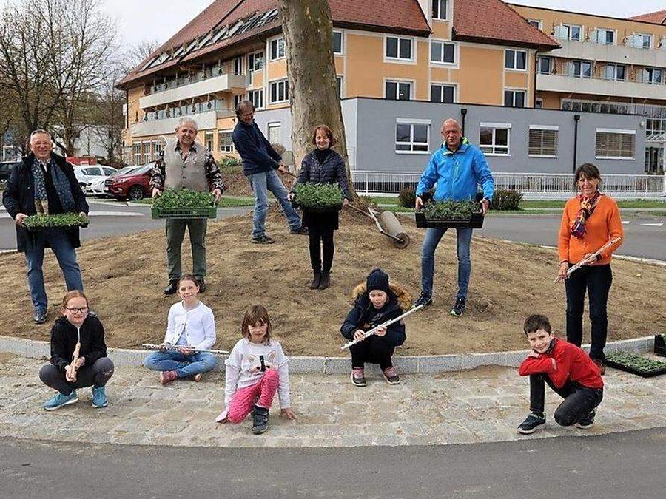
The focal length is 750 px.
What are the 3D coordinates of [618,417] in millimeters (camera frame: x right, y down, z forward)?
(2188, 1289, 5646)

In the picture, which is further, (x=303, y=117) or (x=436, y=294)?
(x=303, y=117)

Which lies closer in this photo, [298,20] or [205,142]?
[298,20]

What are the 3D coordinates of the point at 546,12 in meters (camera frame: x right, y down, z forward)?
(17.09, -19.02, 59.13)

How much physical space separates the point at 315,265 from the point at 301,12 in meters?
3.92

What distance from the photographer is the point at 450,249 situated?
10574 millimetres

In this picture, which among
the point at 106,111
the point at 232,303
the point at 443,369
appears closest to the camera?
the point at 443,369

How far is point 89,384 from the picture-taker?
5.86 metres

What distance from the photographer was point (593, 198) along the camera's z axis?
6.57 metres

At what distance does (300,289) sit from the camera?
837 cm

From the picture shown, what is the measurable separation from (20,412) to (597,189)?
16.8 ft

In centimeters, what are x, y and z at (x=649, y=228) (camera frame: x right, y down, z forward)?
(1010, -68, 2345)

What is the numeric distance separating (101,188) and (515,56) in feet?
96.0

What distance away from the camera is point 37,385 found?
21.2 ft

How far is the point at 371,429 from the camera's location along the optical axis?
5.38 m

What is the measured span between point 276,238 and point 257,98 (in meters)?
41.6

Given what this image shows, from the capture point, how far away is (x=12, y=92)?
46.7 m

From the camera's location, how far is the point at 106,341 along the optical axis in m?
7.31

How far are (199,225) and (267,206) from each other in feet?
6.77

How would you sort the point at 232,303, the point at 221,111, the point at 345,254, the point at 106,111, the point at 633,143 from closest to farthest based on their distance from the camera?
the point at 232,303 < the point at 345,254 < the point at 633,143 < the point at 221,111 < the point at 106,111

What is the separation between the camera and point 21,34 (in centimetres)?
4647

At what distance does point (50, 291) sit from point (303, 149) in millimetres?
3835
